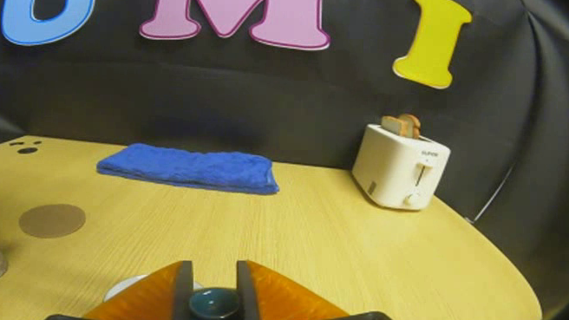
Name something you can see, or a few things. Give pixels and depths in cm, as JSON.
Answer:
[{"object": "folded blue towel", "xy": [189, 168], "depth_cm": 46.7}, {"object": "brown round coaster", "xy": [52, 220], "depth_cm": 23.3}, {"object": "wooden table", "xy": [349, 252], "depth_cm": 32.7}, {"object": "teacup lid", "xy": [216, 313], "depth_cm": 9.0}, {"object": "white toaster", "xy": [400, 166], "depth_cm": 43.6}]

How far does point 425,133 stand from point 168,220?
62.9 centimetres

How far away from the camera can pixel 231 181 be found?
44.9 centimetres

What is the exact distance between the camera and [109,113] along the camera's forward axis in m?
0.50

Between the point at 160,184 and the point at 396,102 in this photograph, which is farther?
the point at 396,102

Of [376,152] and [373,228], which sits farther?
[376,152]

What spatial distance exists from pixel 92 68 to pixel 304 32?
1.519 feet

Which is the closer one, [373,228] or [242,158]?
[373,228]

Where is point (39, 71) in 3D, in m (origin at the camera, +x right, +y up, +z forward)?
(-0.587, 0.287, 0.398)

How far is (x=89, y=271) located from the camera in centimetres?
18.4

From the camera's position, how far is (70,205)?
28.0cm

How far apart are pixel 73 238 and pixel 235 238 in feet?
0.68

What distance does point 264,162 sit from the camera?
1.836ft

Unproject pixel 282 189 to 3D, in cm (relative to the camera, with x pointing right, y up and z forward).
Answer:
(-0.3, -6.2, 49.1)

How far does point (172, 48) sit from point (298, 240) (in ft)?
1.49

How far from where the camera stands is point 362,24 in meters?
0.45

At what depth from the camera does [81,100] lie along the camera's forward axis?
0.47m

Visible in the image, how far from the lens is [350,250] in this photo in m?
0.33
